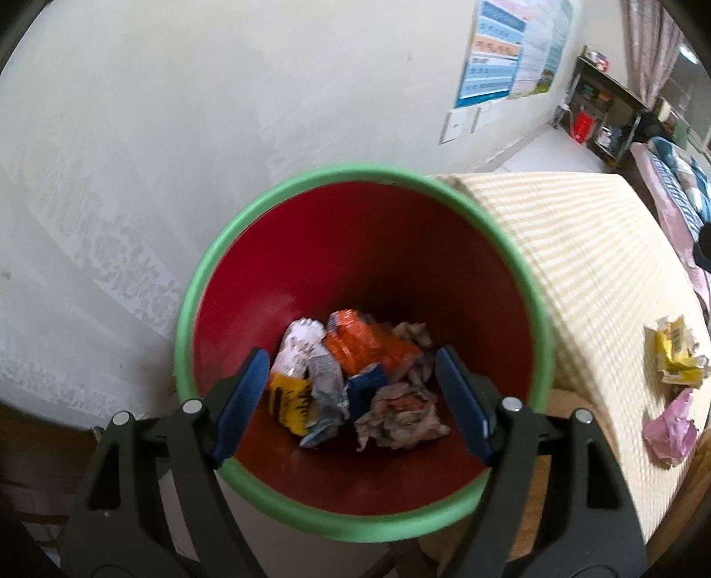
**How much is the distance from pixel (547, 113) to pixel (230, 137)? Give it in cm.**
Roughly 199.8 centimeters.

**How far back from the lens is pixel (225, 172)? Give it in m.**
Roughly 0.271 meters.

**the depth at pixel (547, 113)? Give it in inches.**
Roughly 48.5 inches.

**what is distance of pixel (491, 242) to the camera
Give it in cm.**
Roughly 18.9 centimeters.

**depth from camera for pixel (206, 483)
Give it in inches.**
Roughly 1.6 inches.

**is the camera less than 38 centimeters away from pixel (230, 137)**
Yes.

